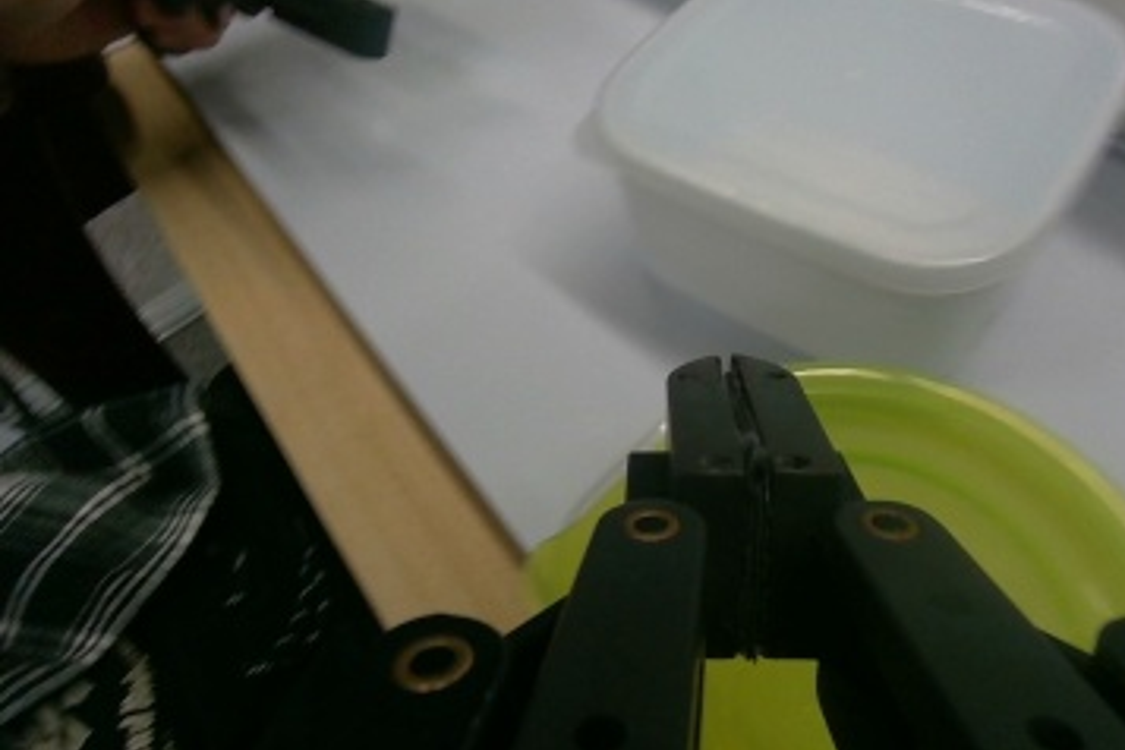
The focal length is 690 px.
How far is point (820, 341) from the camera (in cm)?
20.5
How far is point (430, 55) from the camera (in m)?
0.327
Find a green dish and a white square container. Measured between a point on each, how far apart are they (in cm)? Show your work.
Green dish: at (943, 452), depth ≈ 16.2 cm
White square container: at (852, 137), depth ≈ 17.6 cm
Gap in the image plane ≈ 8.2 cm
Depth gap = 17.6 - 16.2 = 1.4 cm
Total distance = sqrt(gap in the image plane^2 + depth gap^2) = sqrt(8.2^2 + 1.4^2) = 8.3 cm
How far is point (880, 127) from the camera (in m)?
0.176
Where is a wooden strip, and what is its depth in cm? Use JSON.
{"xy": [430, 549], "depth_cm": 21.4}
